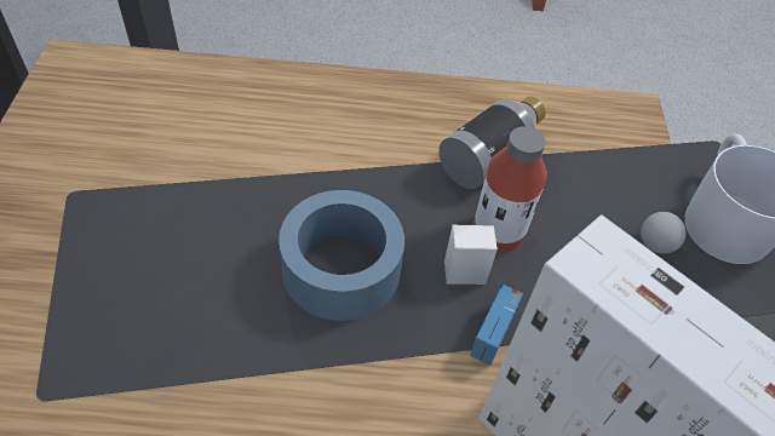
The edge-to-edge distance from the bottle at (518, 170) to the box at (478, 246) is 0.016m.
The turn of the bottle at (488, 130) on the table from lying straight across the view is 45°.
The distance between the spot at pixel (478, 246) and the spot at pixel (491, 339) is 0.079m.
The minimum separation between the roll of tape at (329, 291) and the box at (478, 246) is 0.042m.
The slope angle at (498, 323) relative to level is 0°.
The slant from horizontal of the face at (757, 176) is 89°.
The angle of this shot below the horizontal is 52°.
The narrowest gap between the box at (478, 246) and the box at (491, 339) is 0.020m.
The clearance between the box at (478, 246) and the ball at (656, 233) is 0.154m.
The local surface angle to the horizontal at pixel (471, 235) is 0°.
